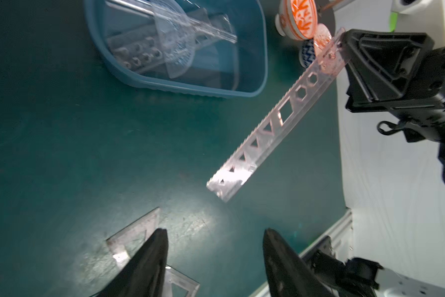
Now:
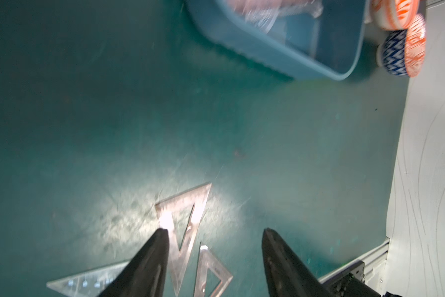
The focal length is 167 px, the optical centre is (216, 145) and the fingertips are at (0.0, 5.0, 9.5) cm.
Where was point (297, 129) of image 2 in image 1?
[238, 139]
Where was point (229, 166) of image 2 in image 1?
[175, 188]
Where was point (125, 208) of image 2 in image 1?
[75, 251]
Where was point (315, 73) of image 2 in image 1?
[232, 95]
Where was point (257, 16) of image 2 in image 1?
[175, 54]
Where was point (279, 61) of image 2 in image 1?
[200, 93]
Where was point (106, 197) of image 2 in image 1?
[52, 247]
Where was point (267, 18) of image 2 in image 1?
[186, 54]
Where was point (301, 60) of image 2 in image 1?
[213, 91]
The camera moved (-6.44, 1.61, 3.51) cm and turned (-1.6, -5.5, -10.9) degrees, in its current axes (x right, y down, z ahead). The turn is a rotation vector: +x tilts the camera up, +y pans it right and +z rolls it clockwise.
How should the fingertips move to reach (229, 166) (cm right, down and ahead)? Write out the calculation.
In image 1: (175, 188)
Lens distortion: small
With the camera's turn undone = (175, 188) rotated by (1.6, 5.5, 10.9) degrees = (185, 175)
Disparity in x = 185 - 229 = -44 px
Pixels from centre = 185 - 216 = -31 px
Depth = (focal length × move right - pixels from centre × move ahead) / disparity = (167 × (-6.44) - (-31) × 3.51) / (-44) = (-1075.48 - (-108.81)) / (-44) = -966.67 / (-44) = 22.0 cm
Right of the camera = (x - centre x) × depth / focal length = (229 - 216) × 22.0 / 167 = 1.7 cm
Down from the camera = (y - centre y) × depth / focal length = (166 - 145) × 22.0 / 167 = 2.8 cm
Offset = (right, down, depth) - fingertips = (1.7, 2.8, 22.0) - (0.0, 5.0, 9.5) = (1.7, -2.2, 12.5) cm
Between the fingers? no
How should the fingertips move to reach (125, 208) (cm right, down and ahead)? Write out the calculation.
In image 1: (75, 251)
Lens distortion: small
With the camera's turn undone = (75, 251) rotated by (1.6, 5.5, 10.9) degrees = (87, 213)
Disparity in x = 87 - 125 = -38 px
Pixels from centre = 87 - 216 = -129 px
Depth = (focal length × move right - pixels from centre × move ahead) / disparity = (167 × (-6.44) - (-129) × 3.51) / (-38) = (-1075.48 - (-452.79)) / (-38) = -622.69 / (-38) = 16.4 cm
Right of the camera ≈ -8.9 cm
Down from the camera ≈ 5.8 cm
Offset = (right, down, depth) - fingertips = (-8.9, 5.8, 16.4) - (0.0, 5.0, 9.5) = (-8.9, 0.8, 6.9) cm
Between the fingers? no
